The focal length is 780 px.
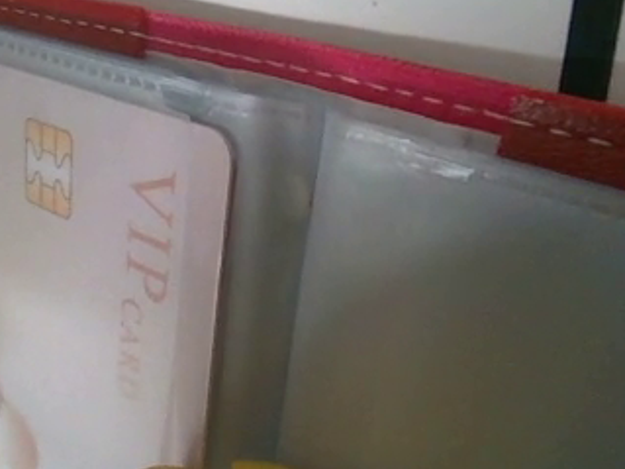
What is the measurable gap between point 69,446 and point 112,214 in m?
0.037

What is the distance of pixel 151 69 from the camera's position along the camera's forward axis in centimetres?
8.2

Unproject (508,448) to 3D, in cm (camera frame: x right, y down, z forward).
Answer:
(1.7, 1.9, 7.3)

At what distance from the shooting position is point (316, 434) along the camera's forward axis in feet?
0.274

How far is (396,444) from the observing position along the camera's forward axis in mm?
79

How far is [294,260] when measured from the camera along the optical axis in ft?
0.257

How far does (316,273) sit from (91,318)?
0.109 ft

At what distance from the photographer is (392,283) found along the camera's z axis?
0.073 metres

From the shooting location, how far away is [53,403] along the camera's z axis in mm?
103

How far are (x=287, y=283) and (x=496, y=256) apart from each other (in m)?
0.021

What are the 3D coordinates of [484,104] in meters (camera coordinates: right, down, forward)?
(0.015, -0.011, 0.069)

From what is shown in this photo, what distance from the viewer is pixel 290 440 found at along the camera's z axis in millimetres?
86

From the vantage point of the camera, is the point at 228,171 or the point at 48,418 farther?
the point at 48,418

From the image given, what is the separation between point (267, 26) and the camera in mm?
83

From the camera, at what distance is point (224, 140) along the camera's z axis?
7.6 centimetres

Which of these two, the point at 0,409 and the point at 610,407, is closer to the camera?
the point at 610,407

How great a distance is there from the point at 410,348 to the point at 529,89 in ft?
0.083

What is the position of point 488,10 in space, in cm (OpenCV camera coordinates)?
(1.5, -2.0, 7.2)

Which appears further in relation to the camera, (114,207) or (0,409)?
(0,409)

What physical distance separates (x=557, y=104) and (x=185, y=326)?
0.044 metres
